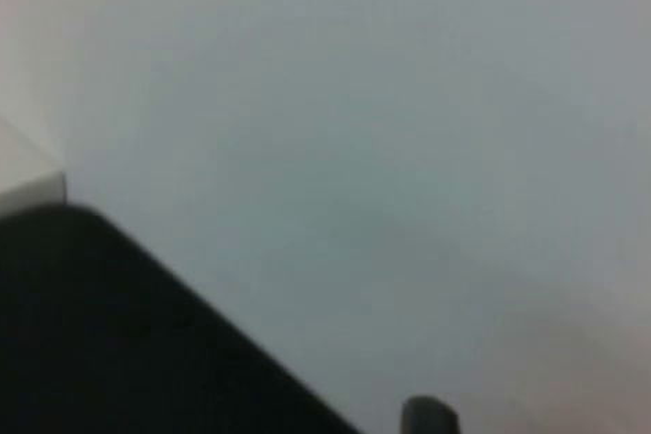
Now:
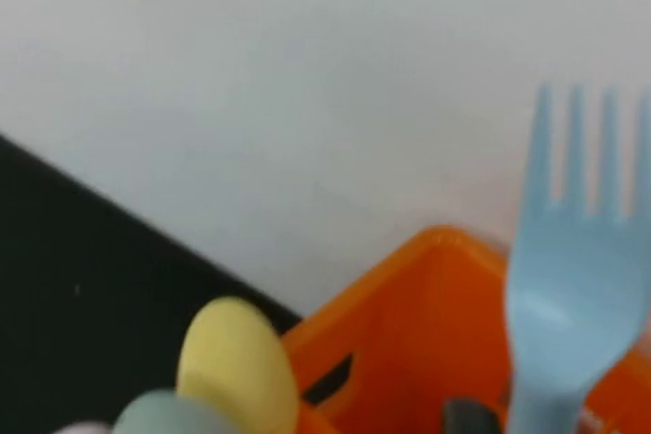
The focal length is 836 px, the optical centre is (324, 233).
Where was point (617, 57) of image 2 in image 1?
out of view
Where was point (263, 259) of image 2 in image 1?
out of view
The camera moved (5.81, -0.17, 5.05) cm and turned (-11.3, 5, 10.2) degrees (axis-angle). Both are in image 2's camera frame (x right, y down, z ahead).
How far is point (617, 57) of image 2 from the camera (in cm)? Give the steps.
Match in image 1: out of view, so can't triangulate
Estimated depth: about 21.6 cm
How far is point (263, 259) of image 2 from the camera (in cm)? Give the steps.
Match in image 1: out of view, so can't triangulate
Estimated depth: about 37.4 cm
